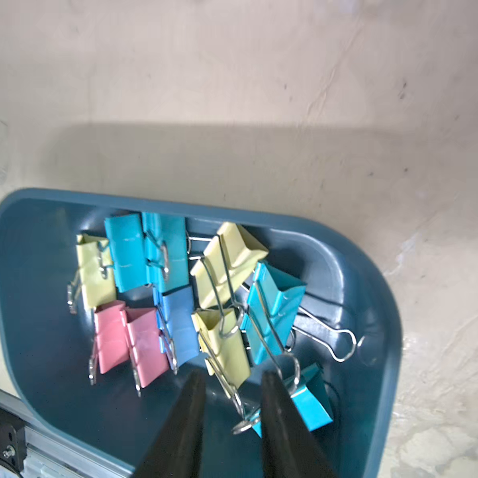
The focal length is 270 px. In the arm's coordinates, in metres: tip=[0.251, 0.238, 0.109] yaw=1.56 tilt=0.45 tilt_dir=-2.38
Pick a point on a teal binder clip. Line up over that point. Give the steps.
Teal binder clip: at (124, 226)
Going straight down, the gripper lands at: (273, 306)
Offset right in the picture ≈ -0.111 m
Offset up in the picture ≈ 0.042 m
Picture right, in the arm's axes = (cos(yaw), sin(yaw)) = (cos(1.56), sin(1.56)) = (0.011, 1.000)
Picture up, in the arm's axes = (-sin(yaw), cos(yaw)) = (-1.000, 0.011)
Move = offset right × picture right + offset up × picture up = -0.111 × (0.011, 1.000) + 0.042 × (-1.000, 0.011) = (-0.043, -0.111) m
Goal = tip + move = (0.251, 0.238) + (-0.043, -0.111) = (0.208, 0.127) m
Distance to move = √((-0.043)² + (-0.111)²) = 0.119 m
Lined up to begin with (within 0.02 m)? 0.119 ≥ 0.02, so no
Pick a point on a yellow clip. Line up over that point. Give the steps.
Yellow clip: at (243, 251)
Going straight down, the gripper lands at: (273, 306)
Offset right in the picture ≈ -0.021 m
Offset up in the picture ≈ 0.030 m
Picture right, in the arm's axes = (cos(yaw), sin(yaw)) = (cos(1.56), sin(1.56)) = (0.011, 1.000)
Picture up, in the arm's axes = (-sin(yaw), cos(yaw)) = (-1.000, 0.011)
Move = offset right × picture right + offset up × picture up = -0.021 × (0.011, 1.000) + 0.030 × (-1.000, 0.011) = (-0.030, -0.021) m
Goal = tip + move = (0.251, 0.238) + (-0.030, -0.021) = (0.221, 0.217) m
Distance to move = √((-0.030)² + (-0.021)²) = 0.037 m
Lined up to begin with (within 0.02 m)? 0.037 ≥ 0.02, so no
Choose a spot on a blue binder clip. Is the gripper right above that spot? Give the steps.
Blue binder clip: at (174, 304)
Going straight down, the gripper lands at: (273, 306)
Offset right in the picture ≈ -0.072 m
Offset up in the picture ≈ -0.009 m
Picture right, in the arm's axes = (cos(yaw), sin(yaw)) = (cos(1.56), sin(1.56)) = (0.011, 1.000)
Picture up, in the arm's axes = (-sin(yaw), cos(yaw)) = (-1.000, 0.011)
Move = offset right × picture right + offset up × picture up = -0.072 × (0.011, 1.000) + (-0.009) × (-1.000, 0.011) = (0.008, -0.072) m
Goal = tip + move = (0.251, 0.238) + (0.008, -0.072) = (0.259, 0.166) m
Distance to move = √(0.008² + (-0.072)²) = 0.072 m
Lined up (within 0.02 m)? 0.072 ≥ 0.02, so no
